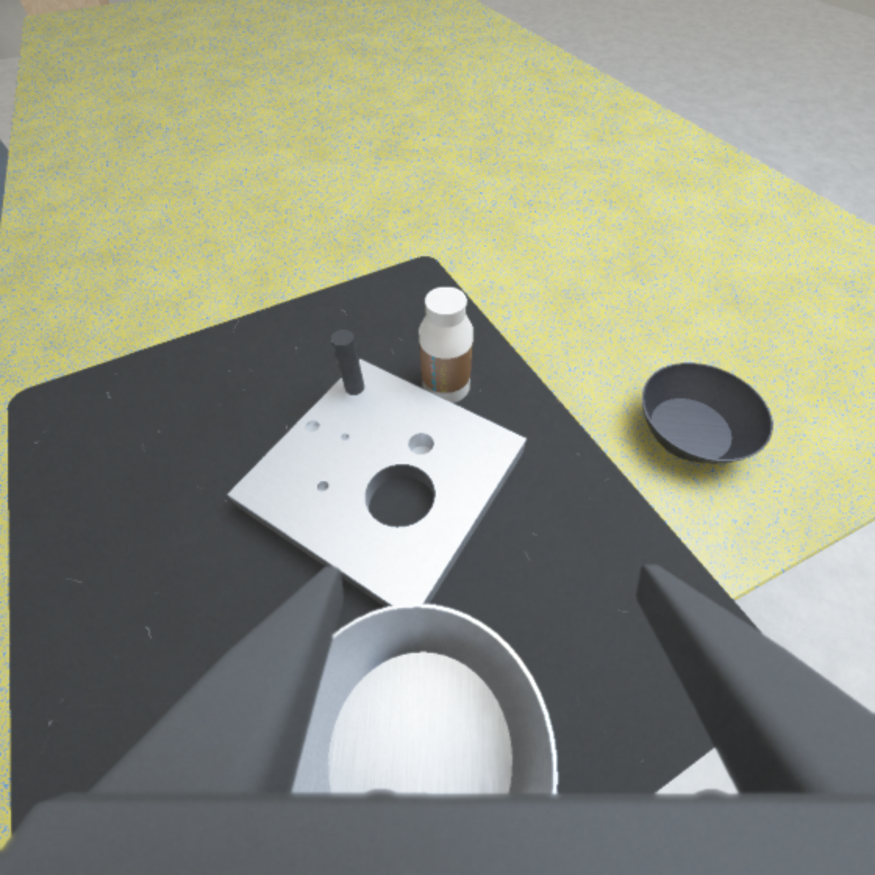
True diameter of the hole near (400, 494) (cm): 5.2cm
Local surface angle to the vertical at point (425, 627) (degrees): 6 deg
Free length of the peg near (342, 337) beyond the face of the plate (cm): 5.8cm
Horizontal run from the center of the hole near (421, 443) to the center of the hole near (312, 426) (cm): 9.0cm
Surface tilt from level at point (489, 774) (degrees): 0 deg
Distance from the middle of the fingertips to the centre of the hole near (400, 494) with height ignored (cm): 13.0cm
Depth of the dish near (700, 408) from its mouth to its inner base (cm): 2.8cm
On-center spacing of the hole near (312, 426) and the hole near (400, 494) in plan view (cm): 9.6cm
